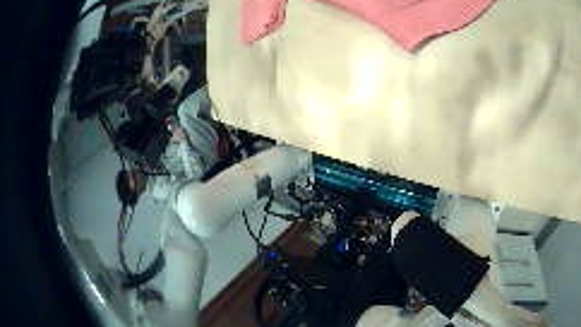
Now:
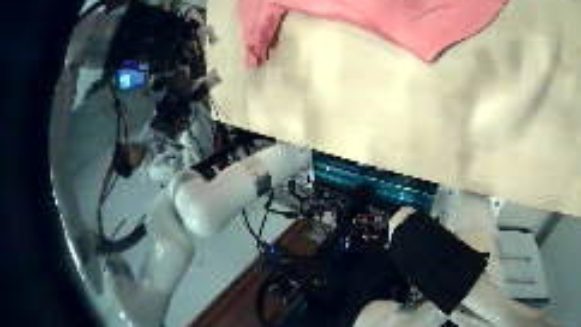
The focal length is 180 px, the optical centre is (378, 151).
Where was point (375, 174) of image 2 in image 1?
[377, 178]
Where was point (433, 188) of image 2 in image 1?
[434, 193]
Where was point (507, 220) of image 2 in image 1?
[507, 224]
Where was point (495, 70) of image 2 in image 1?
[495, 72]
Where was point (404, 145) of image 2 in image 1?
[404, 147]
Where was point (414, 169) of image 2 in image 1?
[414, 172]
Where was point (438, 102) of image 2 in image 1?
[438, 106]
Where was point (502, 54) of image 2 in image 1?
[503, 56]
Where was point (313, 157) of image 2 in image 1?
[313, 159]
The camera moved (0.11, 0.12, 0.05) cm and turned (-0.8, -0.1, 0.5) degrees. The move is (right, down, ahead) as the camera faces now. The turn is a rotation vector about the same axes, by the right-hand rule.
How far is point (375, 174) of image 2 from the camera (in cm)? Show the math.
In image 1: (377, 178)
Lens distortion: small
Without the rotation = (377, 178) rotated by (0.8, 0.1, -0.5) degrees = (378, 175)
Disparity in x = 378 − 375 = 3 px, too small to triangulate
Depth ≈ 41.2 cm
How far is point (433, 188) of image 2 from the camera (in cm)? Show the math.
In image 1: (434, 193)
Lens distortion: small
Without the rotation = (434, 193) rotated by (0.8, 0.1, -0.5) degrees = (435, 190)
Disparity in x = 435 − 433 = 2 px, too small to triangulate
Depth ≈ 36.2 cm
